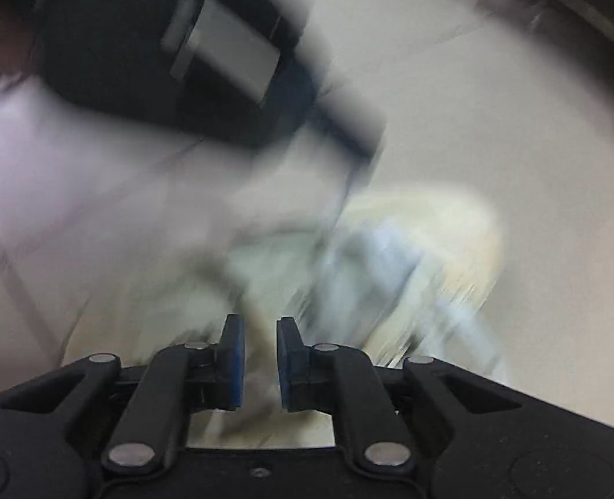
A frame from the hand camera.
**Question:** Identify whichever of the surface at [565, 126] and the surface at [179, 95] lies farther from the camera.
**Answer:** The surface at [565, 126].

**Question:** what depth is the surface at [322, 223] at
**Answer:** ~24.3 cm.

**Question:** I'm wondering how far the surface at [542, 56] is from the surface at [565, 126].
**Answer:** ~21.7 cm.

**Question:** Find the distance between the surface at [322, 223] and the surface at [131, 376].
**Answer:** ~16.8 cm.

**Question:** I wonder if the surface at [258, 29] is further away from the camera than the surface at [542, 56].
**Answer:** Nope.

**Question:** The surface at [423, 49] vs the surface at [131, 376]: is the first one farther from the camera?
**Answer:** Yep.

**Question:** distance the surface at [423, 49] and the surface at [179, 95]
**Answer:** ~44.2 cm.

